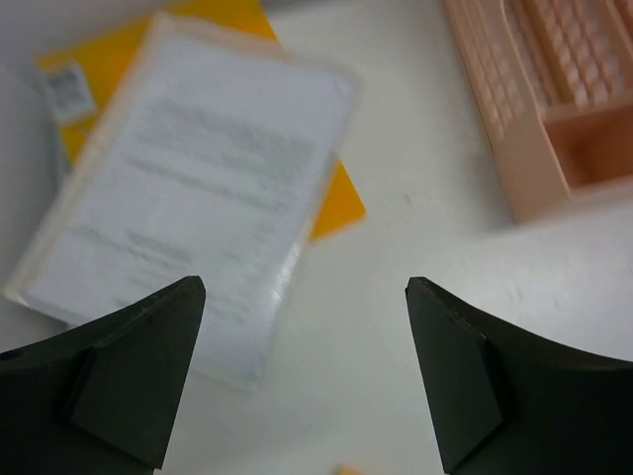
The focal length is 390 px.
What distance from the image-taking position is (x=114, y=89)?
389 millimetres

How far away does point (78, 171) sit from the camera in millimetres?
361

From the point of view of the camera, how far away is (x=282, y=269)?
0.345m

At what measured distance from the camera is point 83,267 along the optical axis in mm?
342

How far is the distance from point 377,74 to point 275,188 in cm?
15.7

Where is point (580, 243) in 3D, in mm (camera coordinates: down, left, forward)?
(1, -227, 333)

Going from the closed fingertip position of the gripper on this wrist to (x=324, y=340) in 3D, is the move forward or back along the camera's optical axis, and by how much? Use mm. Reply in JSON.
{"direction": "forward", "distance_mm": 183}

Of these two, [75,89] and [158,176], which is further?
[75,89]

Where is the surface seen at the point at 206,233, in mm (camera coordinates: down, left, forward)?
(-9, 103, 354)

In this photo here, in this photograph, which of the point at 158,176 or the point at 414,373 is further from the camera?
the point at 158,176

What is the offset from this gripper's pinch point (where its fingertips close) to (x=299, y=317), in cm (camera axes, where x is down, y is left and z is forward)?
(4.9, 1.2, 19.0)

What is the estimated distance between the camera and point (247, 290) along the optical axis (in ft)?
1.118

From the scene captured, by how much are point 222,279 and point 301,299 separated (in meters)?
0.073

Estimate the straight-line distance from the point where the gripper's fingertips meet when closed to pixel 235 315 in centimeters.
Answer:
20.4

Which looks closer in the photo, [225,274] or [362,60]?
[225,274]

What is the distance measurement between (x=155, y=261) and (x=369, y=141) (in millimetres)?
228

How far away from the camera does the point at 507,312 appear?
0.325m

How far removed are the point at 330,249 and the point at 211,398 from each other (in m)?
0.165

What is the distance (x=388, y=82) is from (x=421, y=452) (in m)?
0.337

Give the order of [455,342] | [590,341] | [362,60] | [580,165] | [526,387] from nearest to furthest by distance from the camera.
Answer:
[526,387], [455,342], [590,341], [580,165], [362,60]

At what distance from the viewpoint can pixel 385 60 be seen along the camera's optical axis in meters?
0.391

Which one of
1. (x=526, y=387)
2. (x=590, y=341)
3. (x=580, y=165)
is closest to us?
(x=526, y=387)

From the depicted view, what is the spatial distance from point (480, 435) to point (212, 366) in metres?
0.286

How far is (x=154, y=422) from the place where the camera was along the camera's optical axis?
0.108 metres

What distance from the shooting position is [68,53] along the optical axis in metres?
0.407

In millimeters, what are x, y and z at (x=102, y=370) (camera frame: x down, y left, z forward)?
(28, 47, 82)

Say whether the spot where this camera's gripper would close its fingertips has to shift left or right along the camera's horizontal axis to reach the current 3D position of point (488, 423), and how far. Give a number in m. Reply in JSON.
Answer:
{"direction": "right", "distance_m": 0.041}
